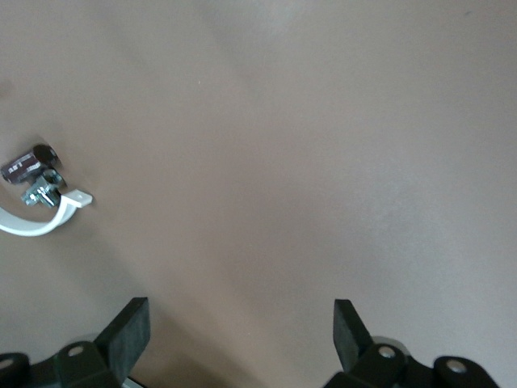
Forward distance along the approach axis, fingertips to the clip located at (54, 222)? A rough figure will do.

approx. 9in

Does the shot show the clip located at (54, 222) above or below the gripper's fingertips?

above

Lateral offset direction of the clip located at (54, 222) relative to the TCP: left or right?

left

